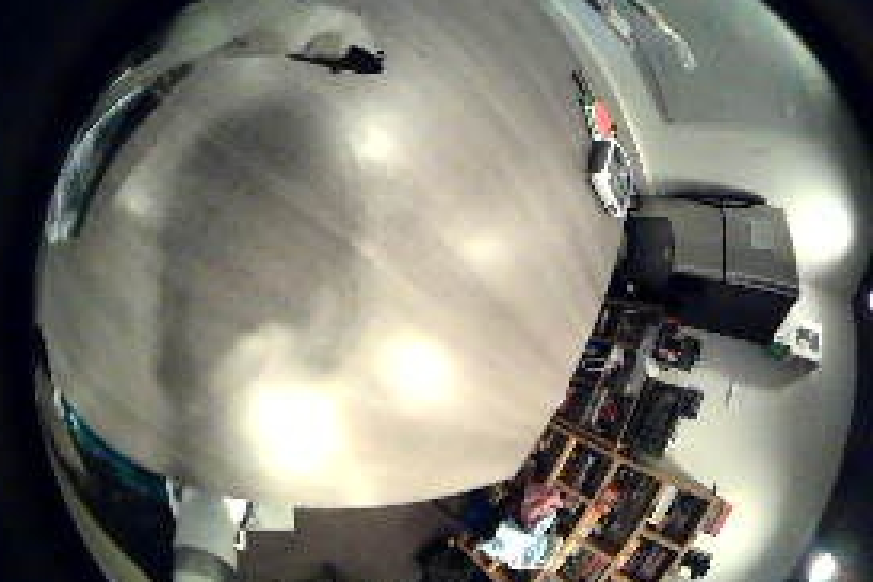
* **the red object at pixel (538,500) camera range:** 1.13 m.
